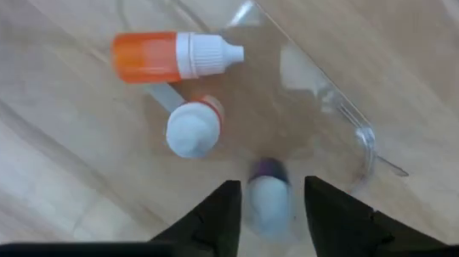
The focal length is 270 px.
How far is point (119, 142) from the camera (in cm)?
13.3
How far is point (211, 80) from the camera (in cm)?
12.4
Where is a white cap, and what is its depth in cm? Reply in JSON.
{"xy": [206, 54], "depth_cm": 10.1}
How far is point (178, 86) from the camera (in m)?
0.125
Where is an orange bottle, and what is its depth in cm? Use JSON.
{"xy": [157, 57], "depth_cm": 9.9}
